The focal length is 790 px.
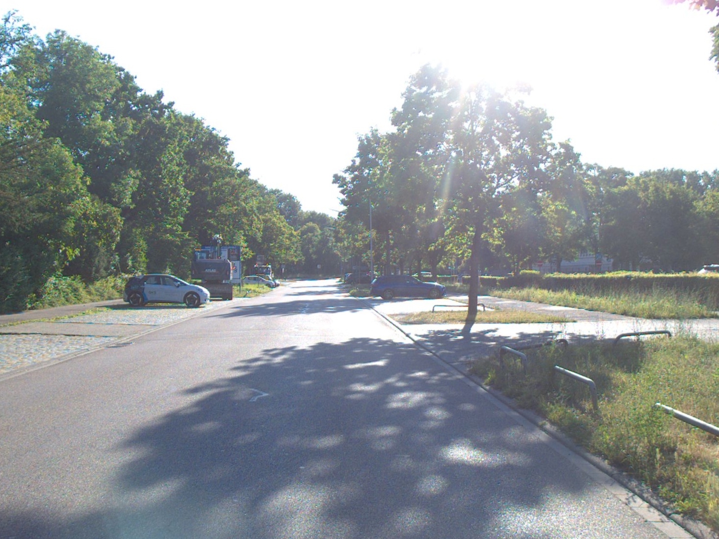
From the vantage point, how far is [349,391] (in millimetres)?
10325

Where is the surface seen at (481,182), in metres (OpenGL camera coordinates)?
(4.06, 2.76, -26.50)

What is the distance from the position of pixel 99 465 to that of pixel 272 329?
16.4m

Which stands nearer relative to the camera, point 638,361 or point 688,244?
point 638,361

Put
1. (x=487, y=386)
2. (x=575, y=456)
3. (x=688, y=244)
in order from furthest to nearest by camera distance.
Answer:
(x=688, y=244)
(x=487, y=386)
(x=575, y=456)

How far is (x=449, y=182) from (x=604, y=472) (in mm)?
19291

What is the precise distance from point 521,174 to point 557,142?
152 centimetres

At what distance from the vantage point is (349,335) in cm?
2092

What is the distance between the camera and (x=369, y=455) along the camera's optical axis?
6.67 m

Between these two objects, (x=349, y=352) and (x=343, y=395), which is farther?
(x=349, y=352)

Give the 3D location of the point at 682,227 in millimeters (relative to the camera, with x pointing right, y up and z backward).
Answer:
(27237, 3382, -67479)

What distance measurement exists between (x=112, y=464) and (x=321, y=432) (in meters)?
2.09

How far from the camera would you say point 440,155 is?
25.3 meters

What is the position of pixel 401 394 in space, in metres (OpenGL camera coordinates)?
(0.54, -1.55, -10.30)

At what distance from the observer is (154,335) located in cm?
2197

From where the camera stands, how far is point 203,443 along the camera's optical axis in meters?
7.04

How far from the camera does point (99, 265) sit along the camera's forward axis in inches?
1759

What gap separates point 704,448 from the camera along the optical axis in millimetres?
6342

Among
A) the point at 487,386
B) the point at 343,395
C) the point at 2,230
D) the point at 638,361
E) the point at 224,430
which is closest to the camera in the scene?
the point at 224,430

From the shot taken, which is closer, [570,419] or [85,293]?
[570,419]

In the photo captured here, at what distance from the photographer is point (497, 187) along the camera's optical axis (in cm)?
2687

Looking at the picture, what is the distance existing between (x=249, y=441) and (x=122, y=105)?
54224mm

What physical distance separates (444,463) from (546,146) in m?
21.5
